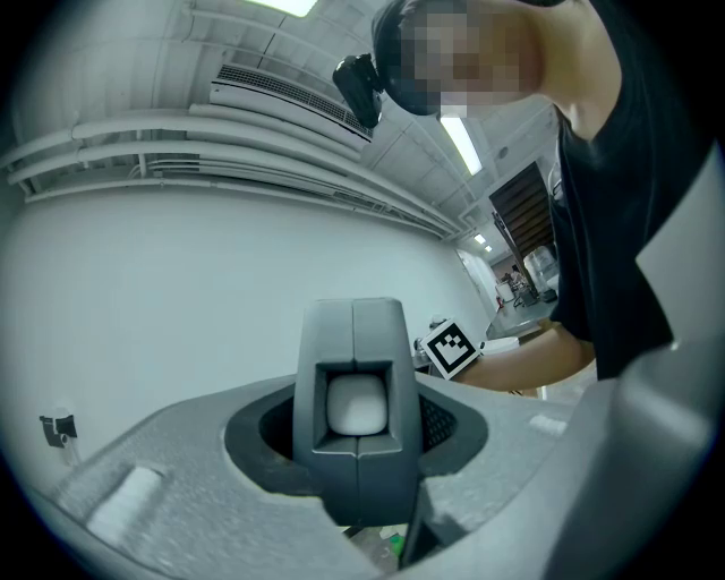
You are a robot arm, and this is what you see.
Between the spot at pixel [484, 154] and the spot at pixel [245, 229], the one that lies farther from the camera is the spot at pixel [484, 154].
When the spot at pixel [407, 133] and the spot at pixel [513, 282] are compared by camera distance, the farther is the spot at pixel [513, 282].
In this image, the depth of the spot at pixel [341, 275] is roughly 1.34m.
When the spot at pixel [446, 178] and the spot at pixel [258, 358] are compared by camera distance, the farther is the spot at pixel [446, 178].
